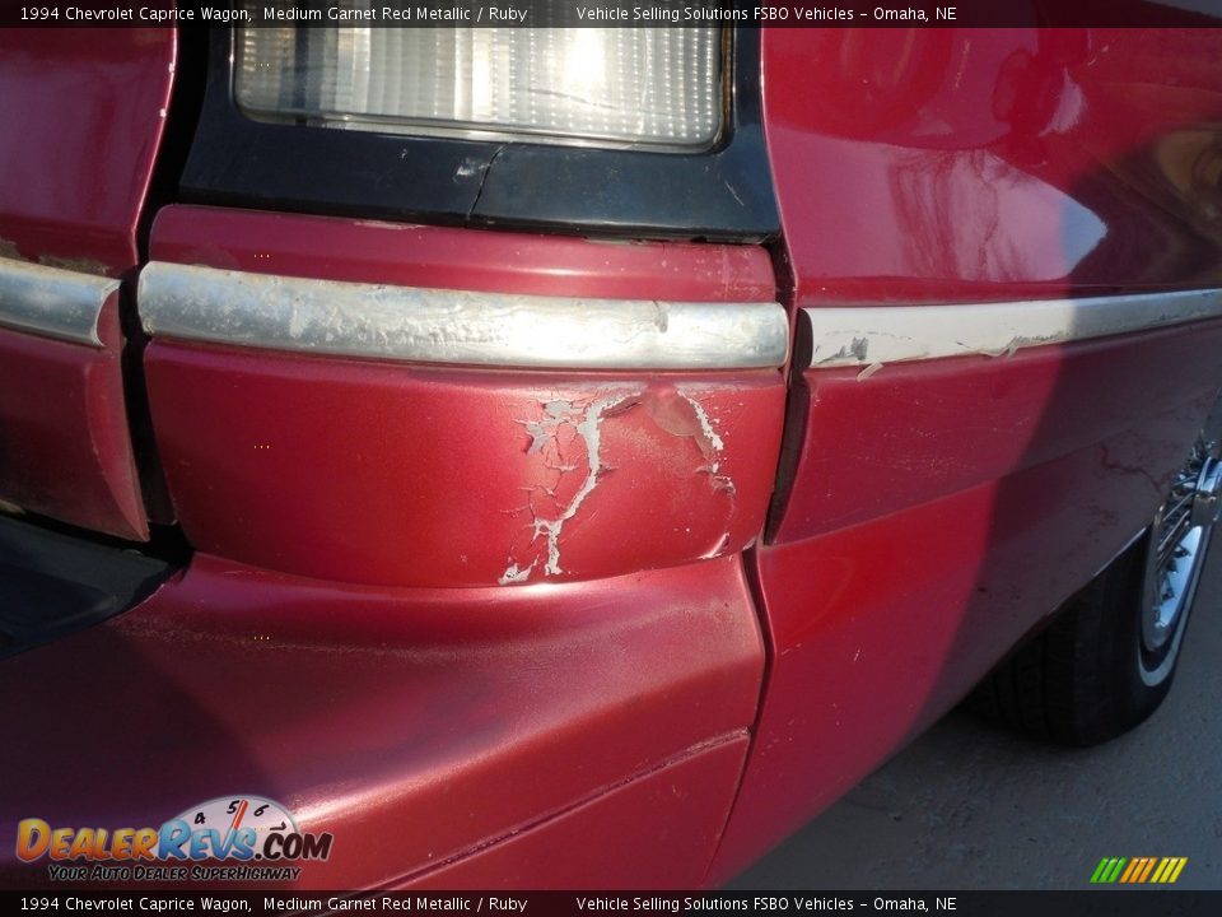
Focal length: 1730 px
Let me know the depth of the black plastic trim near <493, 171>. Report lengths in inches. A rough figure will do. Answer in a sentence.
The z-distance from the camera to the black plastic trim near <493, 171> is 21in.

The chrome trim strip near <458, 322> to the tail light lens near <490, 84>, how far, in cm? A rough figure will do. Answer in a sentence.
A straight line from the chrome trim strip near <458, 322> to the tail light lens near <490, 84> would be 8cm long.

